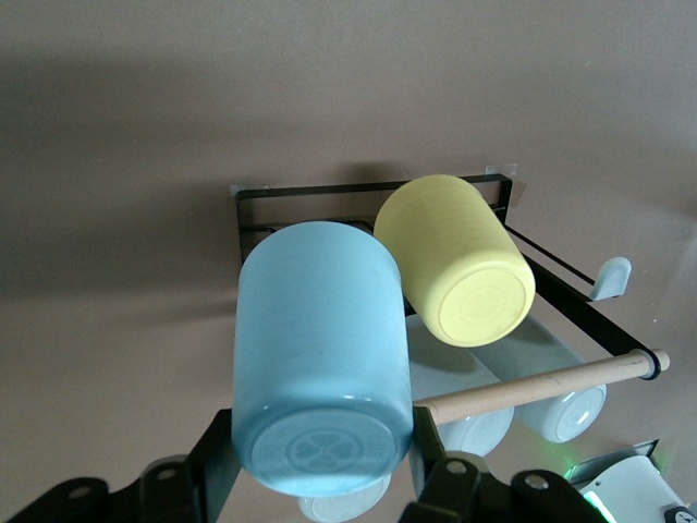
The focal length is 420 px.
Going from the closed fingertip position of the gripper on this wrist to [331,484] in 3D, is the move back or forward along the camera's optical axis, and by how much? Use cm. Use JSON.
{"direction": "back", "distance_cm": 2.8}

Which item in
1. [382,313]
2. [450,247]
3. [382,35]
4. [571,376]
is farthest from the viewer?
[382,35]

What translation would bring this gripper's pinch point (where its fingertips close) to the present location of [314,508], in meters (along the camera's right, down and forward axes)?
(-0.011, 0.073, 0.070)

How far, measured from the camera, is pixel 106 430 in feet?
1.220

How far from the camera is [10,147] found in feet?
0.829

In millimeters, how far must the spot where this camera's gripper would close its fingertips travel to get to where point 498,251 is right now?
108

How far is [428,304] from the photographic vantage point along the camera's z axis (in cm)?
20.2

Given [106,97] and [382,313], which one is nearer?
[382,313]

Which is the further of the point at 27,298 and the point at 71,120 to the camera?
the point at 27,298

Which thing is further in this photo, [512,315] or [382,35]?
[382,35]

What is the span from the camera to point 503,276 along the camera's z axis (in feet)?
0.644

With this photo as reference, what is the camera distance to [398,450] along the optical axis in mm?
130

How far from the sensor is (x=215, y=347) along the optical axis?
14.37 inches

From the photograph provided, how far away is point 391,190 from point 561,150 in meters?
0.167

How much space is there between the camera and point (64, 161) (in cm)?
26.5

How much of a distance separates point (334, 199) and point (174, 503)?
0.259m

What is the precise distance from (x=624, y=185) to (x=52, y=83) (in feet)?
1.591

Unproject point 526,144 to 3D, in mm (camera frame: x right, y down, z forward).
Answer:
(151, -106, 364)

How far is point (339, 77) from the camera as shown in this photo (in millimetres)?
291

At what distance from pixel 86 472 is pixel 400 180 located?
0.388 m

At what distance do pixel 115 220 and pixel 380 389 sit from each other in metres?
0.250

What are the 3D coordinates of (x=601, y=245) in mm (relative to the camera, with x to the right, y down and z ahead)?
(271, -22, 454)

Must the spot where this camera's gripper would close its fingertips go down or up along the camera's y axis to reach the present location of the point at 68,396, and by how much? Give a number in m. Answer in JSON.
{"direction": "down", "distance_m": 0.044}

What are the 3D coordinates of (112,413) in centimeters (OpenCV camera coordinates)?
(-20.9, 12.8, 36.5)

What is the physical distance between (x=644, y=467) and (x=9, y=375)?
865mm

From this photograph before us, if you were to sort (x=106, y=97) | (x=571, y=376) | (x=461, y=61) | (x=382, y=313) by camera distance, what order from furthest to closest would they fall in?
(x=461, y=61)
(x=106, y=97)
(x=571, y=376)
(x=382, y=313)

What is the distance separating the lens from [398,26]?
0.942 feet
